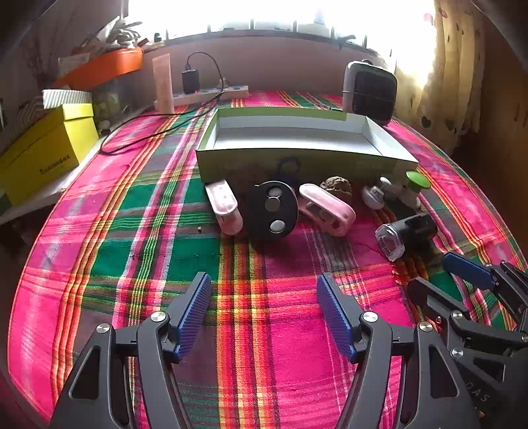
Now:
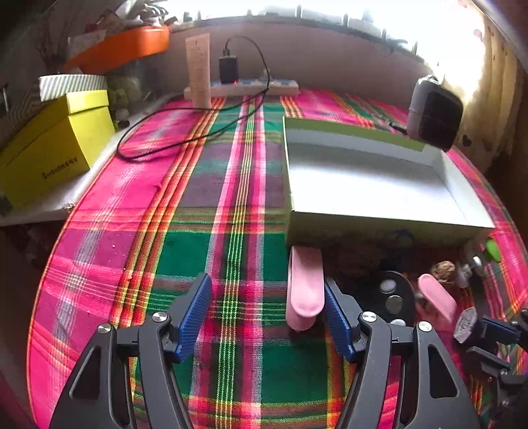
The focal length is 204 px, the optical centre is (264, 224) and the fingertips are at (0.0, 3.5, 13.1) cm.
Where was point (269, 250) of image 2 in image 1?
[191, 186]
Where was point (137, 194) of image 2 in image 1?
[113, 171]
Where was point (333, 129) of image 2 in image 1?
[263, 113]
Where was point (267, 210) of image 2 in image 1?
[195, 166]
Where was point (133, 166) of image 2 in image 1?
[112, 157]
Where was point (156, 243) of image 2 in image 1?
[122, 194]
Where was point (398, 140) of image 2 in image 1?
[325, 114]
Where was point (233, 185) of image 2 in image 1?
[177, 157]
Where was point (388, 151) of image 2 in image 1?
[316, 124]
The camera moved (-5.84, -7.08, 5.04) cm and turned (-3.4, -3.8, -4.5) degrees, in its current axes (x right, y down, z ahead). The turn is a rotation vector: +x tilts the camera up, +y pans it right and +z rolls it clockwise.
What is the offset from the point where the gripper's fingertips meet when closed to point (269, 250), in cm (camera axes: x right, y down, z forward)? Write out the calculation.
Same point in image 1: (191, 186)
Lens distortion: small
With the camera's turn undone = (191, 186) rotated by (3.4, 3.8, 4.5) degrees = (209, 169)
Shift in y = 169 - 250 = -81 px
Pixels from centre = 169 - 224 = -55 px
Depth = (focal length * move down - pixels from centre * move ahead) / shift = (204 * (-7.08) - (-55) * 5.04) / (-81) = (-1444.32 - (-277.2)) / (-81) = -1167.12 / (-81) = 14.4 cm
Right of the camera = (x - centre x) * depth / focal length = (269 - 264) * 14.4 / 204 = 0.4 cm
Down from the camera = (y - centre y) * depth / focal length = (250 - 224) * 14.4 / 204 = 1.8 cm
From the fingertips = (right, down, depth) - fingertips = (0.4, 1.8, 14.4) - (0.0, 3.5, 13.1) = (0.4, -1.7, 1.3) cm
Would closing now pinch that exact spot? no
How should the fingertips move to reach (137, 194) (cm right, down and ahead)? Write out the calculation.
Same point in image 1: (113, 171)
Lens distortion: too large to triangulate
Depth by eye: about 17.5 cm
Right of the camera: about -12.8 cm
Down from the camera: about -3.0 cm
From the fingertips = (right, down, depth) - fingertips = (-12.8, -3.0, 17.5) - (0.0, 3.5, 13.1) = (-12.8, -6.5, 4.4) cm
Would closing now pinch that exact spot? no
